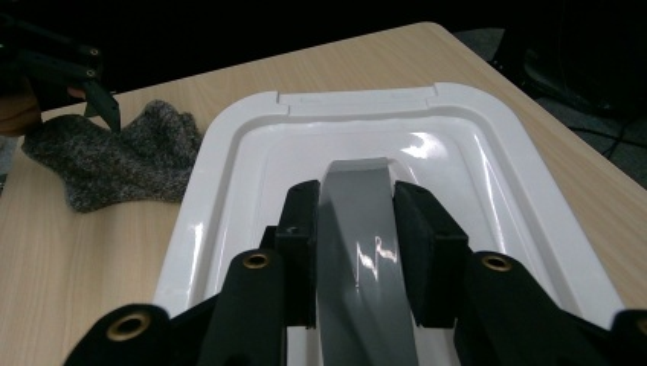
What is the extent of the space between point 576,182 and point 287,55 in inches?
15.38

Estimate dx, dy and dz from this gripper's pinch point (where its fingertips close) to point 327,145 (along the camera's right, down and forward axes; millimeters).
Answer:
(-7, -25, 53)

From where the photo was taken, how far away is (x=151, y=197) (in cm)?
32.7

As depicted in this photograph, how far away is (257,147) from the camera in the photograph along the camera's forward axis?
168mm

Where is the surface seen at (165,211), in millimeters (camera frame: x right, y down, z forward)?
(-155, 28, 325)

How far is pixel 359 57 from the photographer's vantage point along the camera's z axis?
1.566ft

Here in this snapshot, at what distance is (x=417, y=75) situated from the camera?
0.444m

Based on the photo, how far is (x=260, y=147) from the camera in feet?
0.551

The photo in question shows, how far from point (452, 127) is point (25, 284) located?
0.362 m

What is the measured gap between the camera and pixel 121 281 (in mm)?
282

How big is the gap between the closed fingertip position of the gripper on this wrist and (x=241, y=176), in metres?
0.066

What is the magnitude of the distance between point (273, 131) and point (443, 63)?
1.222ft

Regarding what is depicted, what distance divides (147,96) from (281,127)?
0.350 metres

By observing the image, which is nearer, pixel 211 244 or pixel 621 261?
pixel 211 244

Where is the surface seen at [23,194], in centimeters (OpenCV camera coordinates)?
(-31.4, 1.2, 34.6)

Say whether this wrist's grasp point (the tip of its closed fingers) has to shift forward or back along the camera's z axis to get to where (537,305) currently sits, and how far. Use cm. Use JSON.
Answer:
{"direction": "back", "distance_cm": 5.7}

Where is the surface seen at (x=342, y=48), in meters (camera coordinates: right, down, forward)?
(0.029, -0.202, 0.495)

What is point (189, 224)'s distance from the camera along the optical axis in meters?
0.132

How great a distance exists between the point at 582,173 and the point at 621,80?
1.298 metres

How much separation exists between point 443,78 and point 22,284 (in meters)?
0.500

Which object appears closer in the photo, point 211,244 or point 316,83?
point 211,244

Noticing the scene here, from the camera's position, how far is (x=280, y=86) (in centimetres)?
44.2

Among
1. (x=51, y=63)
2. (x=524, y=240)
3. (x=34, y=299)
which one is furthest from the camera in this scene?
(x=34, y=299)

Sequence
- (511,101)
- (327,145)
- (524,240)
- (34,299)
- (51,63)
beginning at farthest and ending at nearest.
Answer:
(511,101)
(34,299)
(51,63)
(327,145)
(524,240)

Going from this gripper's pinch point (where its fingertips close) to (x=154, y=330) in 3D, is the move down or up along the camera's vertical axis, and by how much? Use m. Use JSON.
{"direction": "down", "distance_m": 0.017}

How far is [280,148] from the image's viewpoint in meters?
0.165

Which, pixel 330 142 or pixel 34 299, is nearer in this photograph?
pixel 330 142
